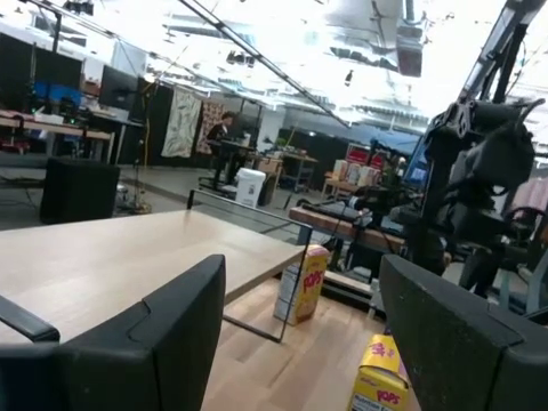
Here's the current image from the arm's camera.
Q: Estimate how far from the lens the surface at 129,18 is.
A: Estimated at 467.7 centimeters.
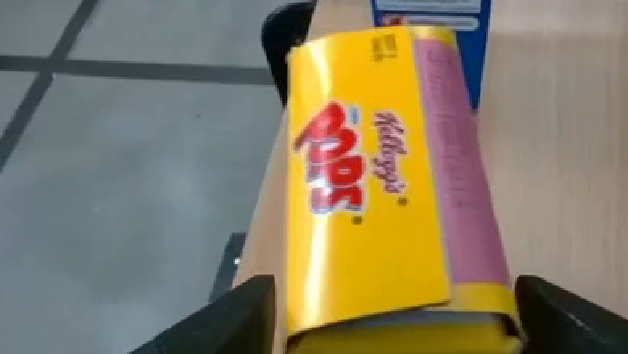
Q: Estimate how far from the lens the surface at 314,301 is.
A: Estimated at 8.3 centimeters.
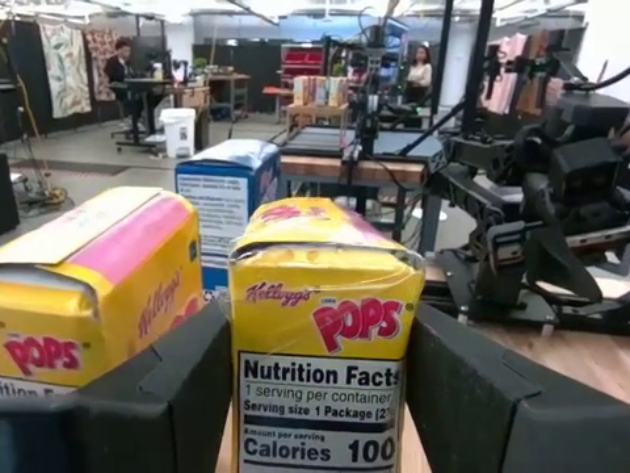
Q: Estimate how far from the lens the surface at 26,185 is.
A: Estimated at 358.5 centimeters.
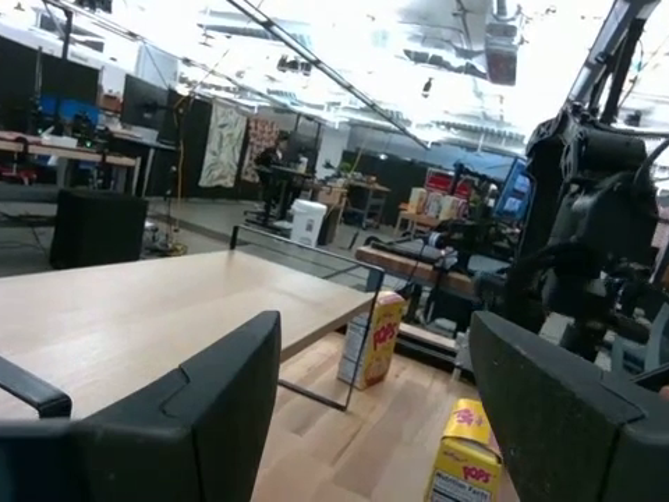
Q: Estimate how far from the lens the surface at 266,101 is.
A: Estimated at 511.6 centimeters.
